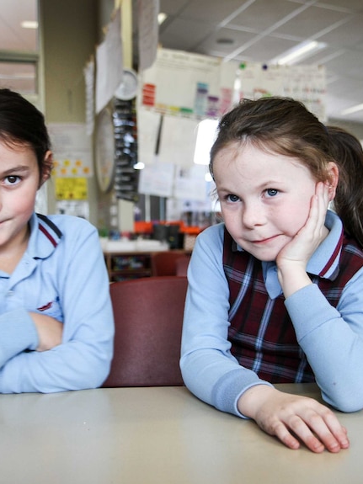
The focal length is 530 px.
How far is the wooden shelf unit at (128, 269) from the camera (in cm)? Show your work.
Edge pixels: (107, 268), (151, 264)
Real span ≈ 31.5 cm
Span in pixels = √((151 - 107)² + (268 - 264)²) = 44 px
Depth = focal length × real span / span in pixels = 530 × 31.5 / 44 = 379.4 cm
